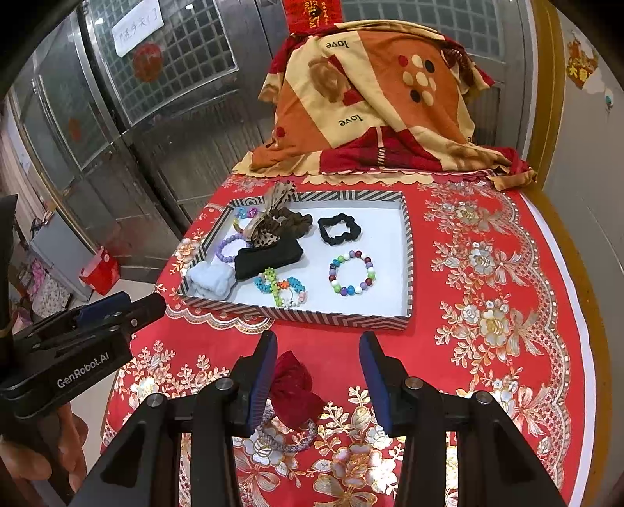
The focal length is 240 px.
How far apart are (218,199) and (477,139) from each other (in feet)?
2.682

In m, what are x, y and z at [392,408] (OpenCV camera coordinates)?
(0.026, 0.045, 0.070)

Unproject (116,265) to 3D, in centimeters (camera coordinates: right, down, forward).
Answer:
(-199.7, -12.1, 181.0)

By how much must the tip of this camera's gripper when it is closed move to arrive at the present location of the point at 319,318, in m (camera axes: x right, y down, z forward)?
(0.004, 0.011, 0.145)

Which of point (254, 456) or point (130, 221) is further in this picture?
point (130, 221)

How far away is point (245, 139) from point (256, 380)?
91.3 cm

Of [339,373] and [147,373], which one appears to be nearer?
[339,373]

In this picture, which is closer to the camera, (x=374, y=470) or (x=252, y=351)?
(x=374, y=470)

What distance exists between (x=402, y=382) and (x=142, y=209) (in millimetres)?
1469

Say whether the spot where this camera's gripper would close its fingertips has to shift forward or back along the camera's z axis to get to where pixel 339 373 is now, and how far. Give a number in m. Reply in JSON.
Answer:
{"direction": "forward", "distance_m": 0.125}

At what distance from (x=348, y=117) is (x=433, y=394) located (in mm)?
608

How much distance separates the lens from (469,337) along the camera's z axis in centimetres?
24.2

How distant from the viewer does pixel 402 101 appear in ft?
1.430

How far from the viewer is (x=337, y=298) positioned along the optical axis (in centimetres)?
31.0

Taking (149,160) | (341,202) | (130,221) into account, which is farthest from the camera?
(130,221)

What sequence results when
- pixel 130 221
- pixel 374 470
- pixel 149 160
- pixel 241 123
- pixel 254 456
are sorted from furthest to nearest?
pixel 130 221
pixel 149 160
pixel 241 123
pixel 254 456
pixel 374 470

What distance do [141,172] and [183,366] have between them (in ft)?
3.814

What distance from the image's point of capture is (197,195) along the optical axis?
1052mm

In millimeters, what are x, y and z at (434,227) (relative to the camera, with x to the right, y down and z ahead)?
(197, -81, 356)

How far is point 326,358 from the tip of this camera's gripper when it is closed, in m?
0.151

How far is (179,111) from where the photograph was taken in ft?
2.188

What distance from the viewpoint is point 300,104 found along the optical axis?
0.489 meters

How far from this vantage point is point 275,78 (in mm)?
502

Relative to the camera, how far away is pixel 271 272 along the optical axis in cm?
34.4

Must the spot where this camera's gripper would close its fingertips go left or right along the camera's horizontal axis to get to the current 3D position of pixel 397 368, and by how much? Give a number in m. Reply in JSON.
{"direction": "right", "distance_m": 0.033}

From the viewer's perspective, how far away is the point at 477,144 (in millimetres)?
576

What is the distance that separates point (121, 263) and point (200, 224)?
7.238ft
